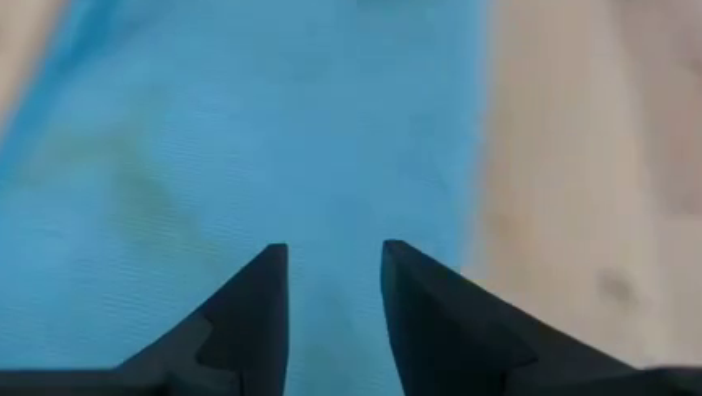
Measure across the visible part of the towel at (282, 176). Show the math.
Actual size ~ 15.9 cm
Opposite edges: (6, 121), (472, 215)
Size in pixels = sqrt((472 - 6)**2 + (215 - 121)**2) = 475 px
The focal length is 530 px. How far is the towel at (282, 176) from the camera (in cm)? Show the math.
Distance from the camera = focal length * actual size / size in pixels = 530 * 15.9 / 475 = 17.7 cm
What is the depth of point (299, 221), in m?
0.162
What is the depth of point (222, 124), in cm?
17.9
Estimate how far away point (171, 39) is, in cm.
19.6
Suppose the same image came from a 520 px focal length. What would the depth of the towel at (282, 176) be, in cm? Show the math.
Distance from the camera = focal length * actual size / size in pixels = 520 * 15.9 / 475 = 17.4 cm
